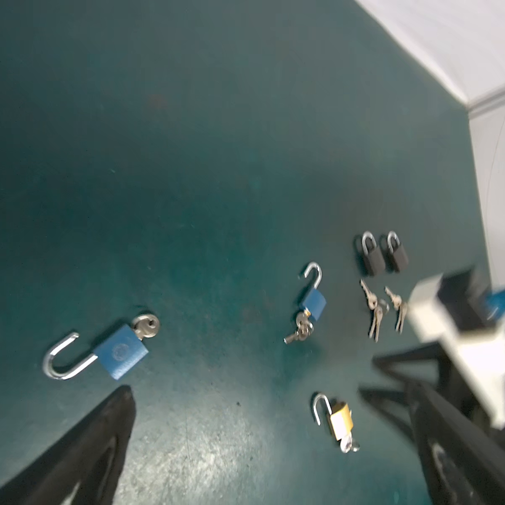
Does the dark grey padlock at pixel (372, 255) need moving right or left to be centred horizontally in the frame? left
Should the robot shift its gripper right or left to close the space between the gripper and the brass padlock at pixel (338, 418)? right
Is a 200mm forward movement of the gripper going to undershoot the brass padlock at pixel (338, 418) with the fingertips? no
